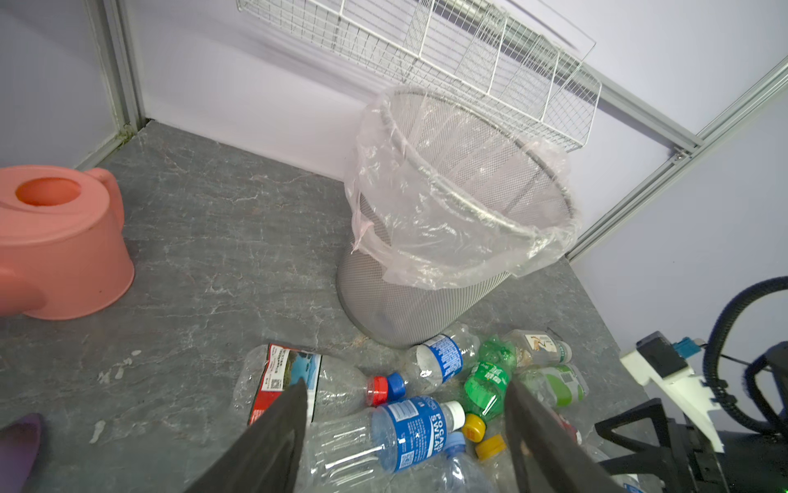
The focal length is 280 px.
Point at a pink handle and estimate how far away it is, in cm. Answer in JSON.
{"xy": [99, 173], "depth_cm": 30.5}
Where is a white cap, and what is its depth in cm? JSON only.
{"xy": [458, 413], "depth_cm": 36.6}
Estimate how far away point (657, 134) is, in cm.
67.1
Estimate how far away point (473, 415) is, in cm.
38.3
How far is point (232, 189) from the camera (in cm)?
50.6
